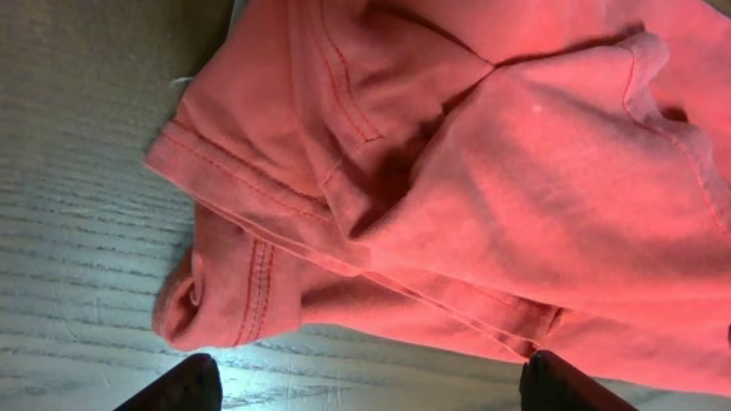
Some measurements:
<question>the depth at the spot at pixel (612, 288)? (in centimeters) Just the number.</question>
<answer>20</answer>
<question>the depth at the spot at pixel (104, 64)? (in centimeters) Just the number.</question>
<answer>16</answer>
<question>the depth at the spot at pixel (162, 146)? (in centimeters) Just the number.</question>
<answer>16</answer>
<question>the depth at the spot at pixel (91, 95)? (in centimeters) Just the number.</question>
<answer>16</answer>
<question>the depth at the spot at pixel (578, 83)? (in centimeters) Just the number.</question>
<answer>19</answer>
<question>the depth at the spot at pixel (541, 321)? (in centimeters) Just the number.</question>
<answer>22</answer>
